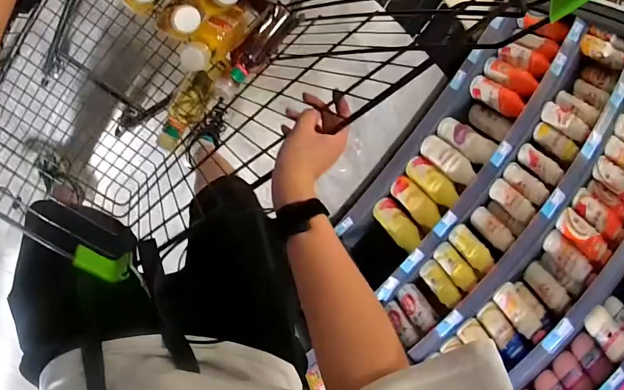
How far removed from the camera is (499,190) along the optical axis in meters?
1.163

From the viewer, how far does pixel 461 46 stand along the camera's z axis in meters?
1.471

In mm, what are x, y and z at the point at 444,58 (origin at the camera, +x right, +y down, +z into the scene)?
(565, -537, 1496)

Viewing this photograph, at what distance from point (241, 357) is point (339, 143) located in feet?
1.047

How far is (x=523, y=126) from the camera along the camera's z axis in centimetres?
113.0

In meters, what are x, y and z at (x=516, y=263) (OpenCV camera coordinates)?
(0.594, 0.189, 1.011)

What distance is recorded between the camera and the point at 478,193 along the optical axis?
1.193 metres

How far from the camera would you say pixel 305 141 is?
1.522ft

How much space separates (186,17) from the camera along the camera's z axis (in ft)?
1.590

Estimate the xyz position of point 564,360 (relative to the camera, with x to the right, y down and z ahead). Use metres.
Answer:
(0.732, 0.439, 0.865)

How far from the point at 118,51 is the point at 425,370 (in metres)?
0.696

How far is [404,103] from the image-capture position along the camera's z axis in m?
1.534

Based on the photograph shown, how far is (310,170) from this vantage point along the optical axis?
464 mm

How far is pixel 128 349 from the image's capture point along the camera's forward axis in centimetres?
46.9
